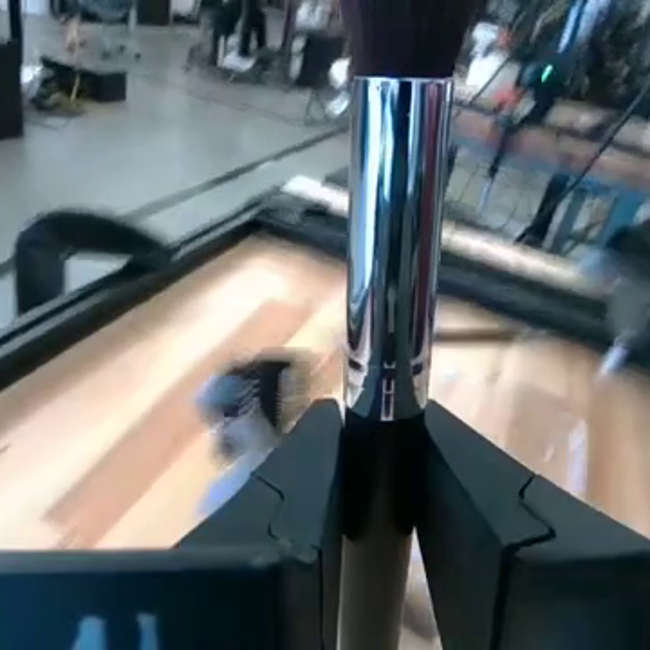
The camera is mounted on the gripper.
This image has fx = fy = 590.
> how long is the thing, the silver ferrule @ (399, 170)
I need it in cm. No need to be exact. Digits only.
4
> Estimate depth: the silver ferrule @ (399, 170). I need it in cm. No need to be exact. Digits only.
7
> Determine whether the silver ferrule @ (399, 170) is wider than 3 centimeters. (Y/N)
N
